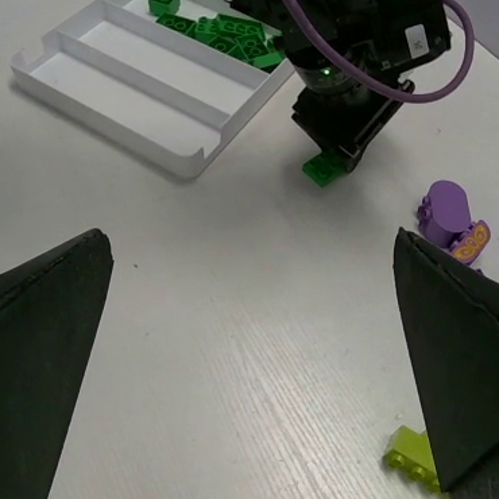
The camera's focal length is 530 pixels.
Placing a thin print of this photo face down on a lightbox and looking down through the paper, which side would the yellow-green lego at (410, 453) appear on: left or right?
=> left
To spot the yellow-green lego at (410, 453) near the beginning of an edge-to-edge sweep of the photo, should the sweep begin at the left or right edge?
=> right
